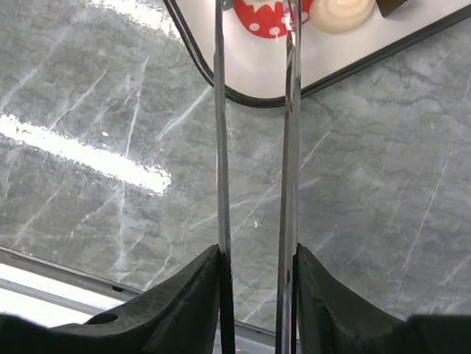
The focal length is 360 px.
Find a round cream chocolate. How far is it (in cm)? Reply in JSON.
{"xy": [335, 13], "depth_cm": 20.6}
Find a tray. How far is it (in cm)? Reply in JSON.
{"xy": [333, 57], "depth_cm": 21.5}
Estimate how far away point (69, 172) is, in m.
0.228
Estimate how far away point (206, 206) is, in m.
0.240
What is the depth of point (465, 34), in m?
0.225
